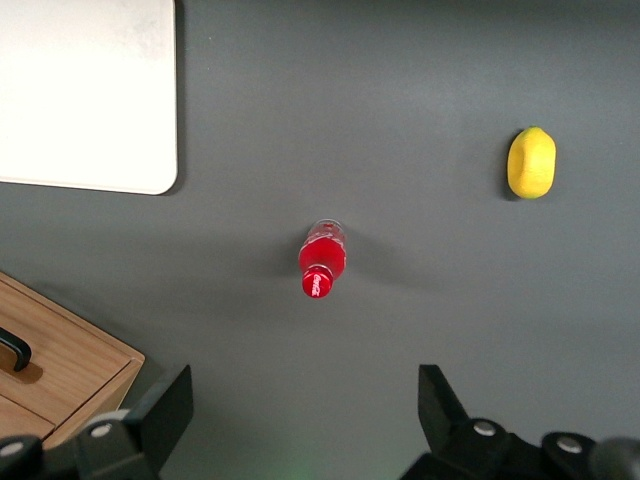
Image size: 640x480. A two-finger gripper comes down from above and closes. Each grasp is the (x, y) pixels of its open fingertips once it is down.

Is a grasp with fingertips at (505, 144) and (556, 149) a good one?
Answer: Yes

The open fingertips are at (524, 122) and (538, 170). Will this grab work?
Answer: No

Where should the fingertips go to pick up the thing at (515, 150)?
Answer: [[497, 164], [559, 160]]

